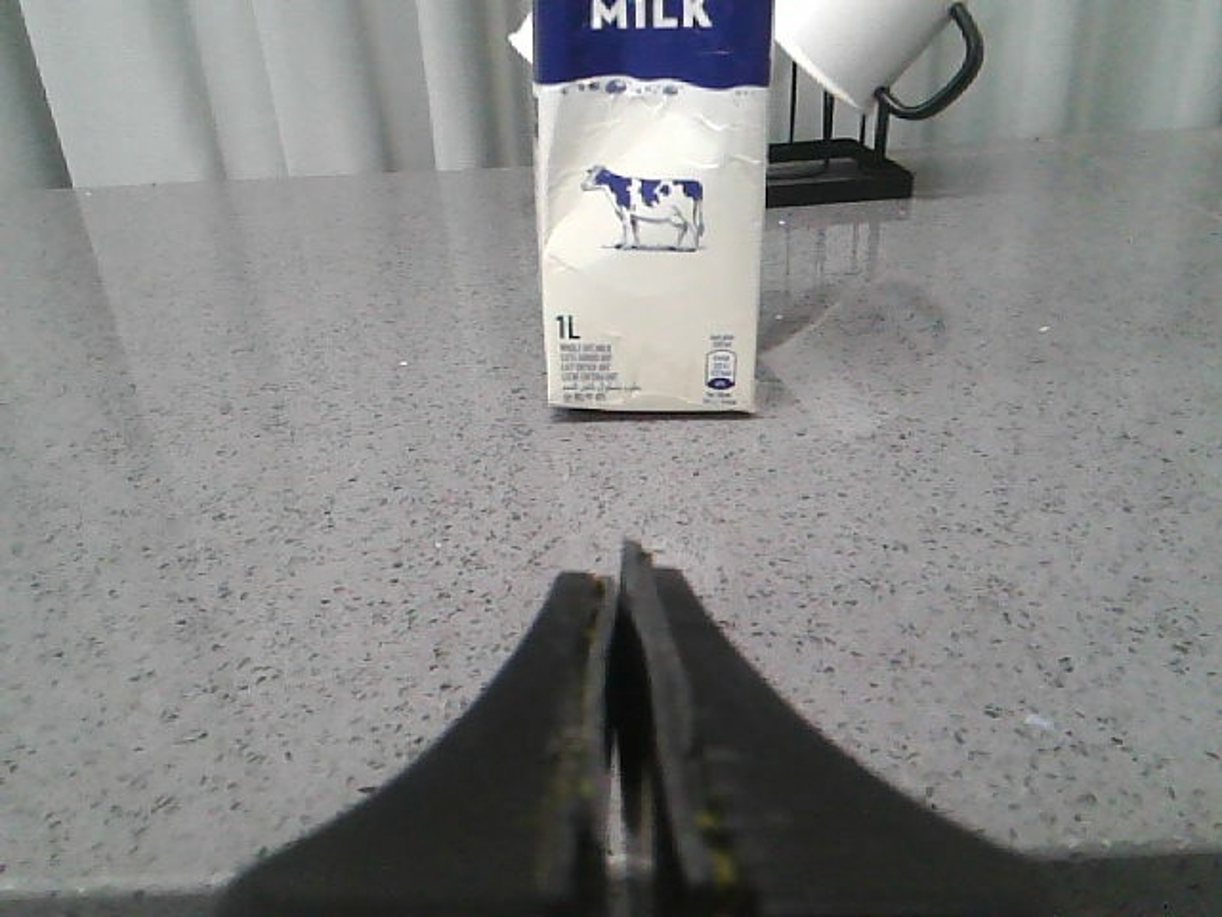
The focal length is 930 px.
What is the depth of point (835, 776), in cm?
7.1
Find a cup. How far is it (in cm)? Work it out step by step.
Pixel: (854, 46)
Opposite edges: (795, 60), (982, 60)
Span in pixels = 982 - 795 = 187 px
Real span ≈ 10.6 cm
Depth = focal length * real span / span in pixels = 930 * 10.6 / 187 = 52.7 cm
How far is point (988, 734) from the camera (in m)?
0.197
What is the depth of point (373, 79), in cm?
73.1
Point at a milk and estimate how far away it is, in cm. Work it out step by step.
Pixel: (652, 86)
Opposite edges: (537, 205), (762, 205)
Span in pixels = 762 - 537 = 225 px
Real span ≈ 7.2 cm
Depth = focal length * real span / span in pixels = 930 * 7.2 / 225 = 29.8 cm
